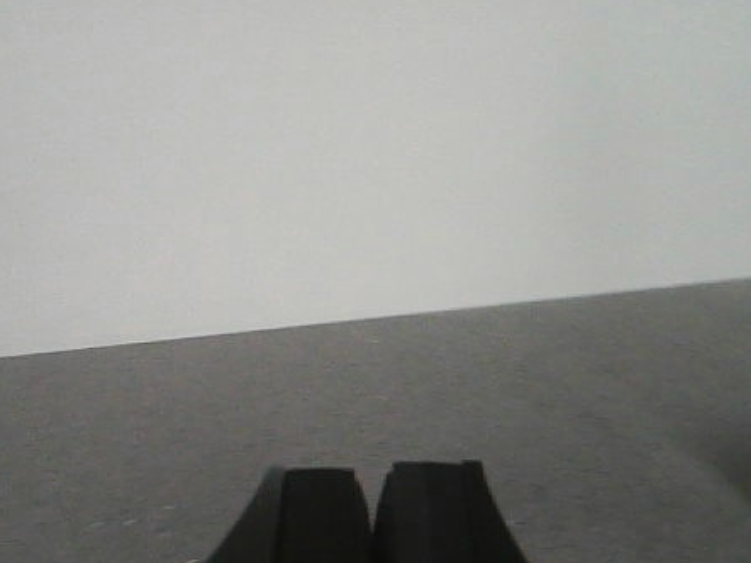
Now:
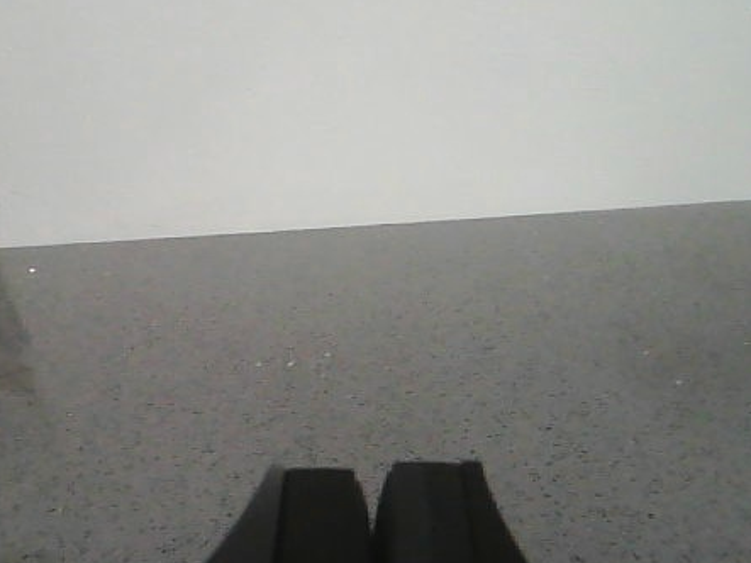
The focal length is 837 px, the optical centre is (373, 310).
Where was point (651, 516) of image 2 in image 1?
out of view
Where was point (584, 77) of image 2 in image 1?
[417, 190]
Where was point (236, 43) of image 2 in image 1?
[70, 161]
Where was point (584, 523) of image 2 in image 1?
out of view
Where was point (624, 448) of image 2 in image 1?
out of view
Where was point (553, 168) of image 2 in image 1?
[393, 275]
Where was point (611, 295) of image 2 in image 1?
[447, 416]
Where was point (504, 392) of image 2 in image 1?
hidden
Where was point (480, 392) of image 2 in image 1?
hidden
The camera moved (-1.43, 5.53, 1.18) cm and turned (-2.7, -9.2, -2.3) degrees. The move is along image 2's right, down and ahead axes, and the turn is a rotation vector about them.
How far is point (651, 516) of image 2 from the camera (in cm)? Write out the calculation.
In image 1: out of view, so can't triangulate
Estimated depth ≈ 30.8 cm
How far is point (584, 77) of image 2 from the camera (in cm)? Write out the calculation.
In image 1: (417, 190)
Lens distortion: small
Without the rotation = (417, 190) rotated by (2.7, 9.2, 2.3) degrees = (561, 151)
Shift in y = 151 - 77 = 74 px
Pixels from centre = 151 - 310 = -159 px
Depth = (focal length · move down - pixels from centre · move ahead) / shift = (837 · 5.53 - (-159) · 1.18) / 74 = (4628.61 - (-187.62)) / 74 = 4816.23 / 74 = 65.1 cm
